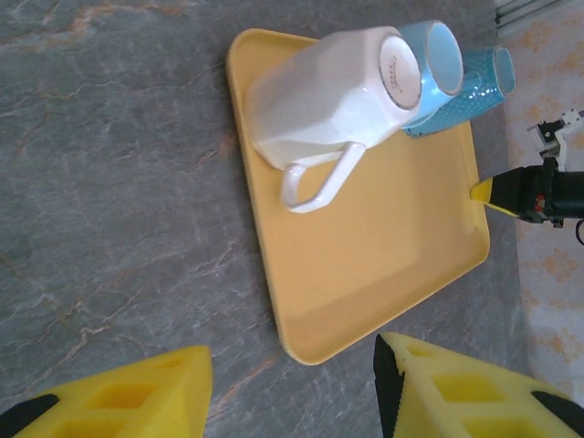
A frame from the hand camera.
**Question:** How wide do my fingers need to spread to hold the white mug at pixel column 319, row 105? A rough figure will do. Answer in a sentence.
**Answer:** The physical width of the white mug at pixel column 319, row 105 comes out to 0.08 meters.

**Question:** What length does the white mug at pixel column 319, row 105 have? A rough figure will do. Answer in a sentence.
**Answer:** Physically, the white mug at pixel column 319, row 105 is about 0.12 meters in length.

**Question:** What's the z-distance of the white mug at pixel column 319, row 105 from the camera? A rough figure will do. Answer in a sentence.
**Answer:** The white mug at pixel column 319, row 105 appears at a camera distance of 0.22 meters.

